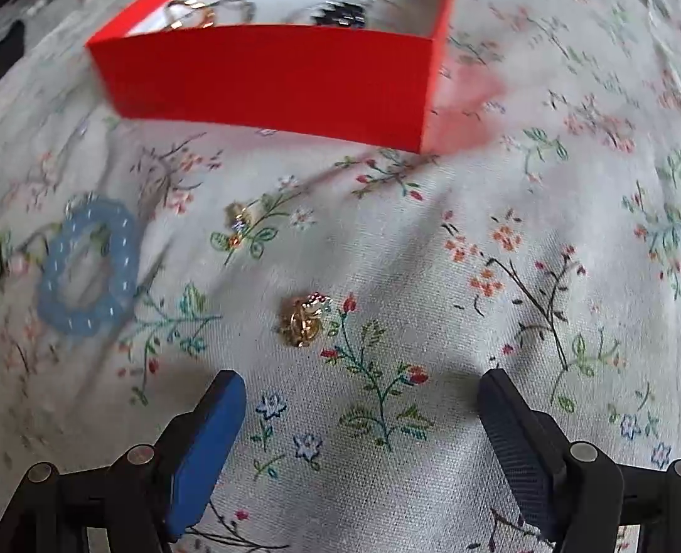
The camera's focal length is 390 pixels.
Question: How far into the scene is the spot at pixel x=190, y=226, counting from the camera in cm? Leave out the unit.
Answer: 15.1

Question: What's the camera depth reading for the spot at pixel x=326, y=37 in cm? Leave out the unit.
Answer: 12.0

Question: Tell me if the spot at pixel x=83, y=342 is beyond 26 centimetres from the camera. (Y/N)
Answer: N

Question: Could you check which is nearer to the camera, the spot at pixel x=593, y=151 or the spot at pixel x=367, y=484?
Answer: spot at pixel x=367, y=484

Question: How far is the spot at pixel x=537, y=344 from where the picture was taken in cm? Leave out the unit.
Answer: 11.4

